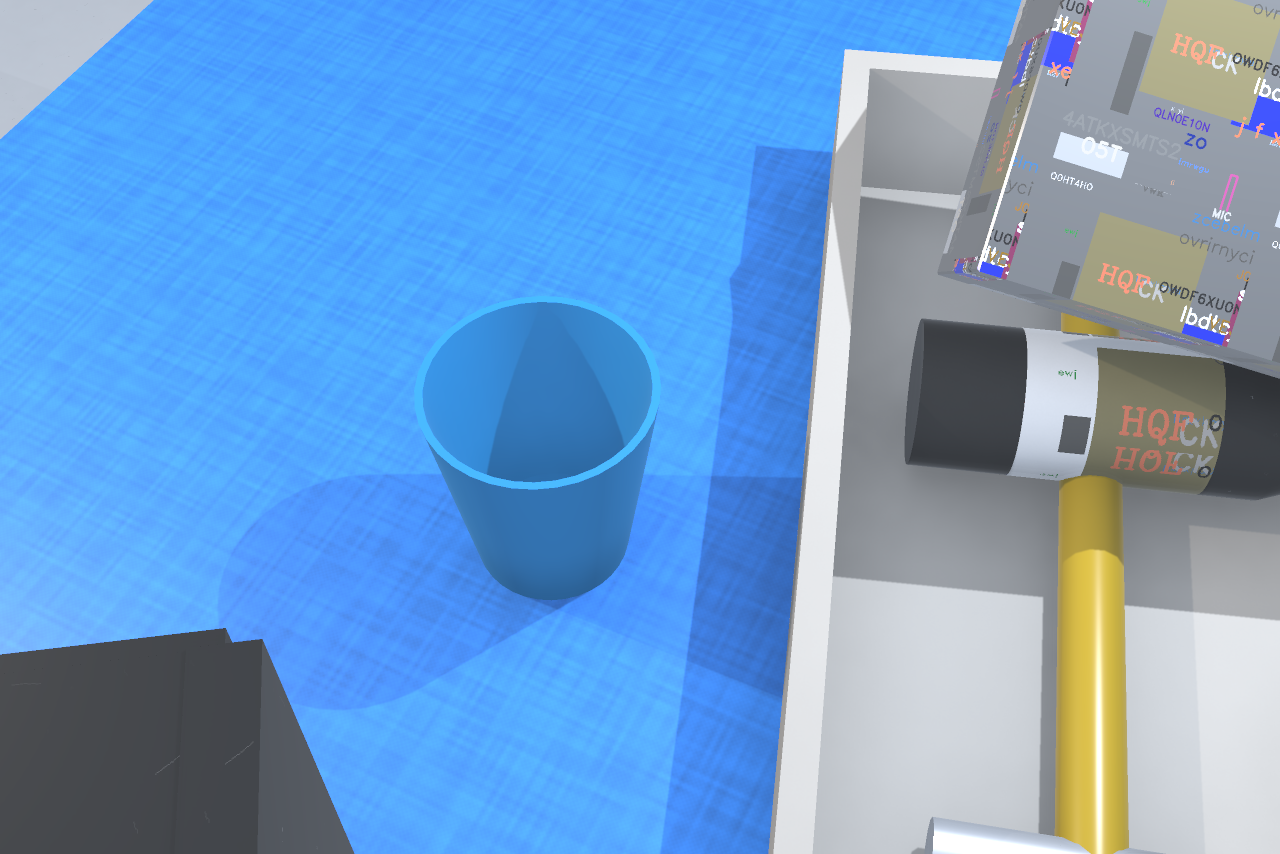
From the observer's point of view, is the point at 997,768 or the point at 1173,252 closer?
the point at 1173,252

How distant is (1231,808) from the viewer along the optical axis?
1.781 ft

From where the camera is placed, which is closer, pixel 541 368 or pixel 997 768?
pixel 997 768

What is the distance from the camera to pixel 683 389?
665mm

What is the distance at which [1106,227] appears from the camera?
515 mm

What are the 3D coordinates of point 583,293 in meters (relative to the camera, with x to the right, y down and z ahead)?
(-0.026, -0.061, 0.700)

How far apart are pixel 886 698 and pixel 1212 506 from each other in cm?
16.5

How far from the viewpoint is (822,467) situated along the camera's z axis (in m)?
0.547

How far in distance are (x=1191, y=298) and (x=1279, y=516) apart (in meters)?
0.146

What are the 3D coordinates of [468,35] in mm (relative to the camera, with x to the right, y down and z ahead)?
(-92, -209, 812)

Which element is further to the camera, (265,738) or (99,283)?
(99,283)

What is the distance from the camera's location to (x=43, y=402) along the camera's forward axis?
0.665m

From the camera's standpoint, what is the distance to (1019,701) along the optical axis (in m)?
0.569

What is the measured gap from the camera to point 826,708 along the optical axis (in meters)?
0.568

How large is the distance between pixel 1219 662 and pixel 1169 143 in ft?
0.657

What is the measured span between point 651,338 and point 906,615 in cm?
17.5

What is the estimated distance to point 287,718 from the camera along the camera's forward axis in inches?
11.48
